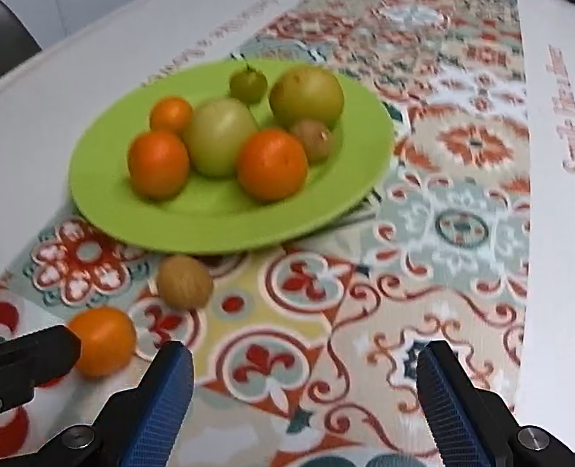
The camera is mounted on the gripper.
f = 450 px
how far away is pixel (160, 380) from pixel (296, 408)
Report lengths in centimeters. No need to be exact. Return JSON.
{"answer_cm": 9}
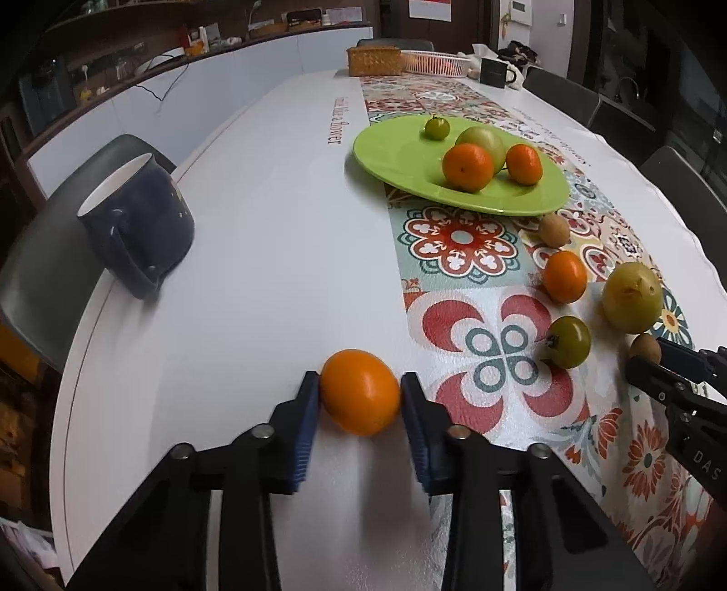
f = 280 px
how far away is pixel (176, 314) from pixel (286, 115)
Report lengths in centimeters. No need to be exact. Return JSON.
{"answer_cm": 41}
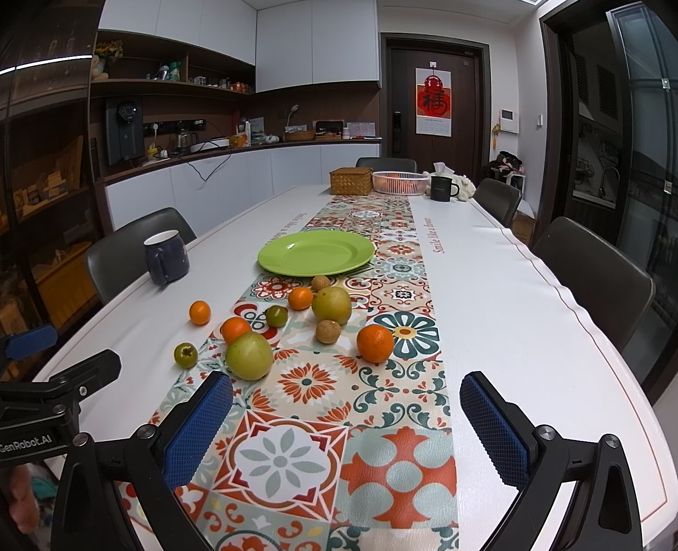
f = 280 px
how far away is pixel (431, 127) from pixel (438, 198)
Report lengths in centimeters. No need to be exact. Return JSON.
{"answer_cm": 163}
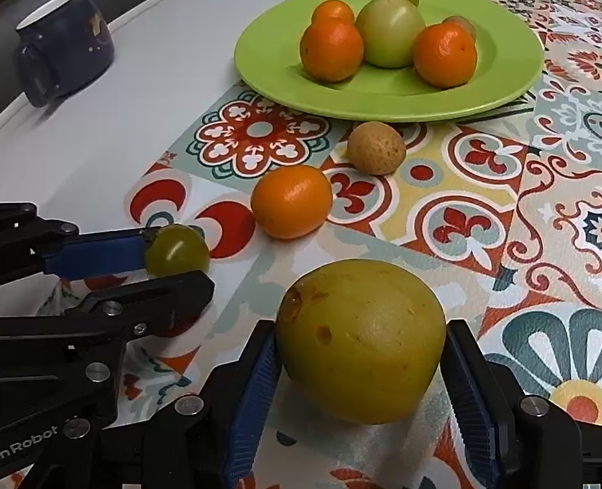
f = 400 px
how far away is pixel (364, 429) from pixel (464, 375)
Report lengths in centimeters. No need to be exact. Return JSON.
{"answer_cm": 6}
